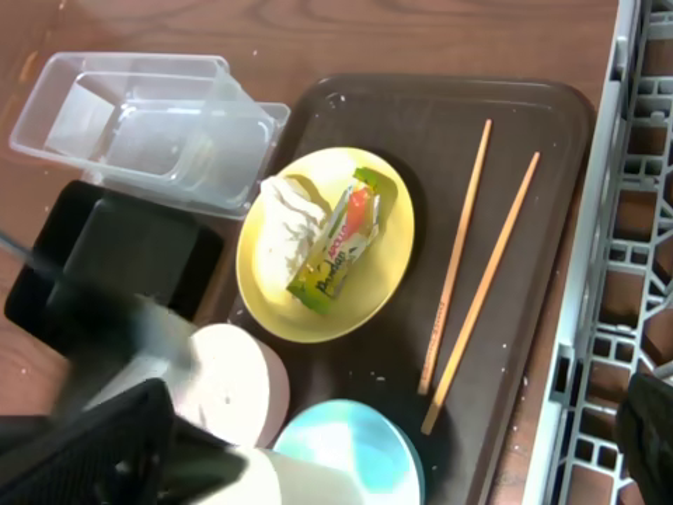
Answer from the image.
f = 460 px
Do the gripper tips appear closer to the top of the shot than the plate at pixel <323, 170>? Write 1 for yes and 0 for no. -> 0.
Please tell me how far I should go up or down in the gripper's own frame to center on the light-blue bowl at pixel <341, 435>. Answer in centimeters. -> The TCP, moving up or down in the end effector's frame to center on the light-blue bowl at pixel <341, 435>, needs to go 18.8 cm down.
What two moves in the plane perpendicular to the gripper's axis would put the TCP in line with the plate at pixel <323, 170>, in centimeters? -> Aligning the claw with the plate at pixel <323, 170> in gripper coordinates takes 6.7 cm to the left and 4.3 cm down.
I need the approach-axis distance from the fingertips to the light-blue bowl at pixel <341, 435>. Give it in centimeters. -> About 17.2 cm, forward only.
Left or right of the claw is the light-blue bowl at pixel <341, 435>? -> Left.
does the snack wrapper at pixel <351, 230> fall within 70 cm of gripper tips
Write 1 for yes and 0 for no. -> 1
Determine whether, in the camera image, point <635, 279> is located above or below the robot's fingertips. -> In the camera image, point <635, 279> is above the robot's fingertips.
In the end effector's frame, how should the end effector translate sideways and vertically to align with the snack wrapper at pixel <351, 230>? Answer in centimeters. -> The in-plane displacement from the gripper axis to the snack wrapper at pixel <351, 230> amounts to 3.6 cm to the left and 8.3 cm down.
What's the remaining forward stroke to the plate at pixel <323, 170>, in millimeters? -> About 367 mm along the axis.
